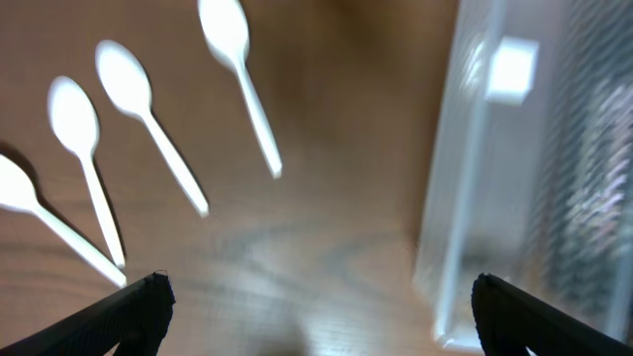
Prompt: Which way should the end effector shift to line up with the white spoon near (18, 199), left or right? Tell me briefly.
Response: Left!

Prompt: How far into the scene is the white spoon near (18, 199), counting from the camera? Tell me briefly.
Response: Approximately 27.8 centimetres.

